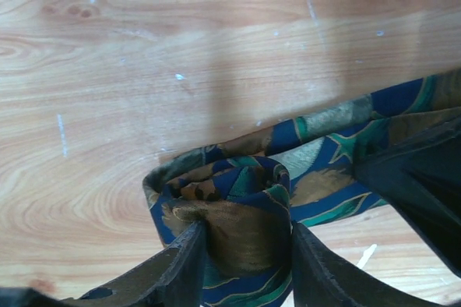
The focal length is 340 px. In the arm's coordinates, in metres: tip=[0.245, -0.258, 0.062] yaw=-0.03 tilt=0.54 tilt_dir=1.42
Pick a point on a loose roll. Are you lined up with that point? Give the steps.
Loose roll: at (237, 181)
Spot straight below the gripper: (248, 229)
Offset right in the picture ~ -0.005 m
Offset up in the picture ~ 0.016 m
Picture right, in the arm's axes = (cos(yaw), sin(yaw)) = (cos(-0.03), sin(-0.03)) = (1.000, -0.030)
Picture up, in the arm's axes = (-sin(yaw), cos(yaw)) = (0.030, 1.000)
Move = offset right * picture right + offset up * picture up = -0.005 * (1.000, -0.030) + 0.016 * (0.030, 1.000) = (-0.005, 0.016) m
Target = tip + move = (0.245, -0.258) + (-0.005, 0.016) = (0.240, -0.242) m
Length of the move = sqrt((-0.005)**2 + 0.016**2) = 0.017 m
Lined up (within 0.02 m)? 0.017 < 0.02, so yes
